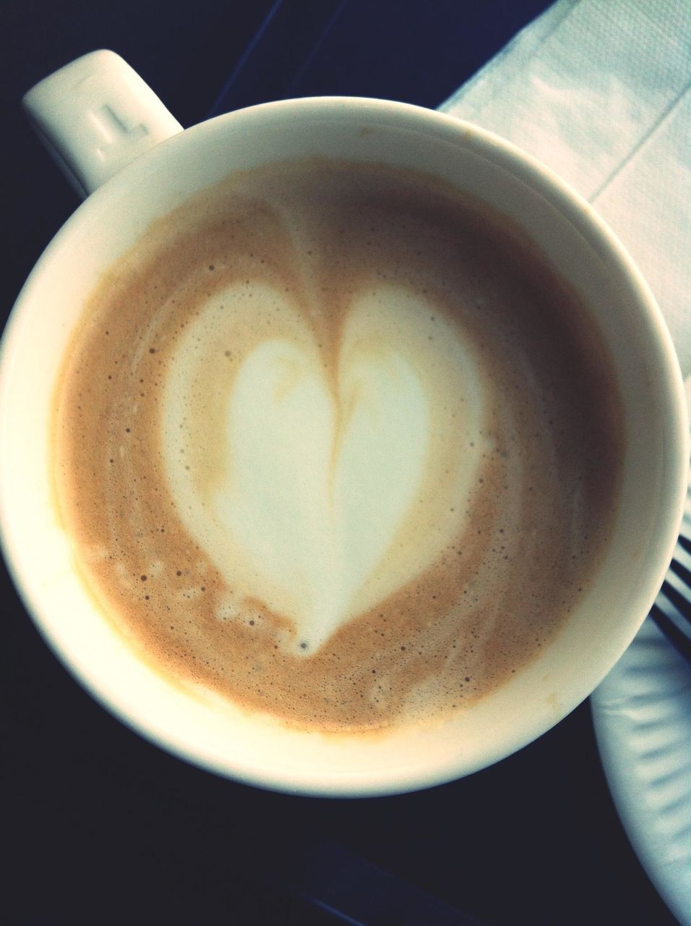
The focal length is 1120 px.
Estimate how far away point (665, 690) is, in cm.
19.1
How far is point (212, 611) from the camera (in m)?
0.180
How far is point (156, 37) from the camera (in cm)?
20.1
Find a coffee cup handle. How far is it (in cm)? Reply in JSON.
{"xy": [96, 119], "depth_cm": 15.9}
